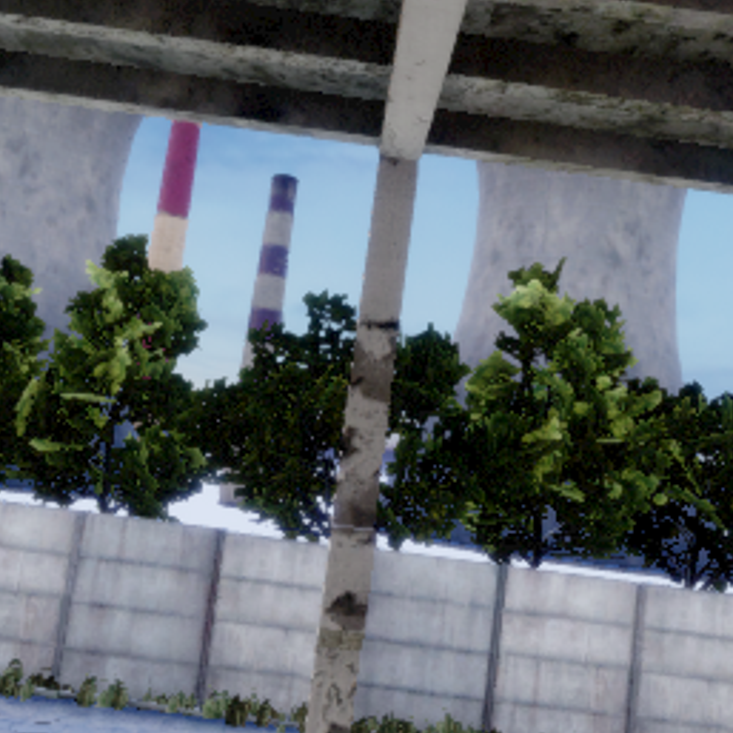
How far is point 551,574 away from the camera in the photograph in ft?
64.5

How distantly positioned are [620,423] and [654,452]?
2337 millimetres

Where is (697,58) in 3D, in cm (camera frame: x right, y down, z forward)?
(209, -195, 579)

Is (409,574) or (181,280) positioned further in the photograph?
(181,280)

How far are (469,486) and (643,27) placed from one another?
1554 centimetres

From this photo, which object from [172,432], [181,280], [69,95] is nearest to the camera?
[69,95]

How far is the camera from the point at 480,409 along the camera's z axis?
76.7ft

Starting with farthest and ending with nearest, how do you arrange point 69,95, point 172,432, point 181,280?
point 181,280 > point 172,432 > point 69,95

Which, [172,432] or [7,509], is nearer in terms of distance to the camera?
[7,509]

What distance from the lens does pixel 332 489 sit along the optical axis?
77.1ft

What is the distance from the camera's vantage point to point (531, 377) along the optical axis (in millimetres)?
23518

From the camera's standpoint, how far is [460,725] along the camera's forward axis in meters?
19.1

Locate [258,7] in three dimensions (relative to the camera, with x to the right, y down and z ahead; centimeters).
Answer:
(-69, -228, 578)

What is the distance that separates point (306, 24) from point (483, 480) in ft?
54.5

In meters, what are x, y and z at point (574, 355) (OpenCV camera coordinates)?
(5.18, -0.28, 22.79)

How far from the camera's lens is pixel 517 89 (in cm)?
588

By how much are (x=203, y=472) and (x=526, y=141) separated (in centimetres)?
1699

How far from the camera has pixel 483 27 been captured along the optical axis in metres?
5.73

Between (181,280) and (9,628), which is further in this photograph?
(181,280)

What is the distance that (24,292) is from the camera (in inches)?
1377

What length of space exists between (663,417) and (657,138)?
1984 centimetres

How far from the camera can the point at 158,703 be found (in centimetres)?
1877

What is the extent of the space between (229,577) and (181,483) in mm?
4577
